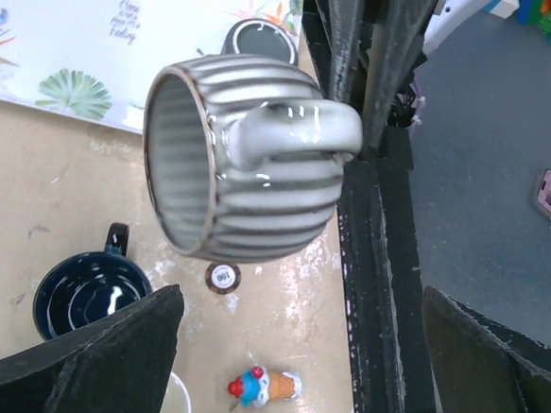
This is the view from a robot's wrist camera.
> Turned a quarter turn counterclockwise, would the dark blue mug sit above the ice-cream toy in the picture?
No.
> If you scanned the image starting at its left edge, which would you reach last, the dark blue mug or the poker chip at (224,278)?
The poker chip.
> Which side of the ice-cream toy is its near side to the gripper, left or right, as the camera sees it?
Right.
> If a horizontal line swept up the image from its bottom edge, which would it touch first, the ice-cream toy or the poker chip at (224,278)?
The ice-cream toy.
